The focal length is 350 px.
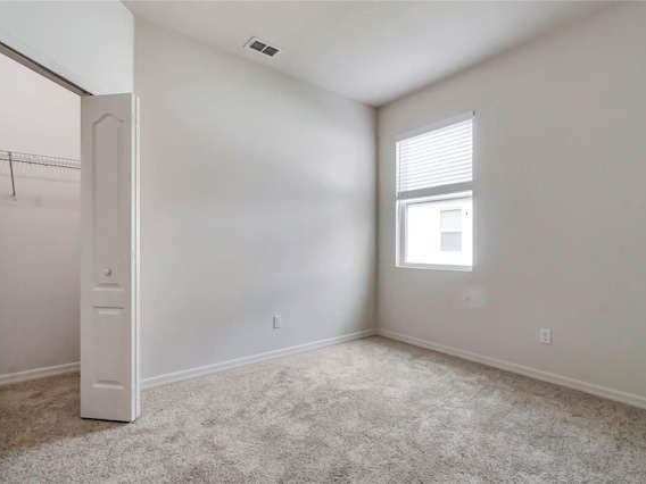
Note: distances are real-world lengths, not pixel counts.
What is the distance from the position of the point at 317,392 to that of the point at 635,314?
7.75 ft

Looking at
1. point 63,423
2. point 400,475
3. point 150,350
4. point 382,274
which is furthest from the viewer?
point 382,274

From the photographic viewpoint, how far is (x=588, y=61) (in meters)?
2.65

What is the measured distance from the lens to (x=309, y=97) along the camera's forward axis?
387cm

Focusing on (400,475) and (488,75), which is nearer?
(400,475)

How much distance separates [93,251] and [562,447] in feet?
9.99

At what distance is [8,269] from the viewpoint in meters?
3.03

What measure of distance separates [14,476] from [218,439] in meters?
0.94

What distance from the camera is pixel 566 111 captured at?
109 inches

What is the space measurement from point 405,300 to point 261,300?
1.69 meters

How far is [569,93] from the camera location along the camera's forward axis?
275cm

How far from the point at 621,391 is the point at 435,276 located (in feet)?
5.76

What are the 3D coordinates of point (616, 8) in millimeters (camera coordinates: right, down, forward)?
(2150, -1707, 2500)

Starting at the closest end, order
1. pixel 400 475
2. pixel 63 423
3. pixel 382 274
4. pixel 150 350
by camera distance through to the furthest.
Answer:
pixel 400 475 → pixel 63 423 → pixel 150 350 → pixel 382 274

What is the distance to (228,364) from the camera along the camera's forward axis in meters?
3.26

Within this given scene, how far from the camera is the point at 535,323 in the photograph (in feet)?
9.76

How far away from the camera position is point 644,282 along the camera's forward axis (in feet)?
7.84

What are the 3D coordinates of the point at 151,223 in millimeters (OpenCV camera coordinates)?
(-1367, -151, 2883)

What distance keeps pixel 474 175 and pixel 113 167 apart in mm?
3045

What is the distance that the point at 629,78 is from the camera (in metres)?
2.45

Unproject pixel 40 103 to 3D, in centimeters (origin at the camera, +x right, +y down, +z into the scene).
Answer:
(-243, -119, 313)

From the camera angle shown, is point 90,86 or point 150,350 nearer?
point 90,86

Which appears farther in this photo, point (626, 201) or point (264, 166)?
point (264, 166)
